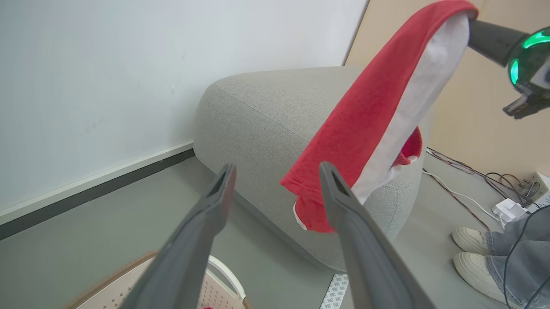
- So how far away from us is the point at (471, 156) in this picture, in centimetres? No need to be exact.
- Approximately 120 cm
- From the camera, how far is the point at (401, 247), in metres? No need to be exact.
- Approximately 0.67 m
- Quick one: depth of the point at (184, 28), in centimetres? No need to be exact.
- Approximately 54 cm
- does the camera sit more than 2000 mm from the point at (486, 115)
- Nope
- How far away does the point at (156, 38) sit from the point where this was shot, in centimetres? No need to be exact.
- Approximately 49 cm
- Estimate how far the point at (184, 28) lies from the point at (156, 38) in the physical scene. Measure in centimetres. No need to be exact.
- Approximately 8 cm
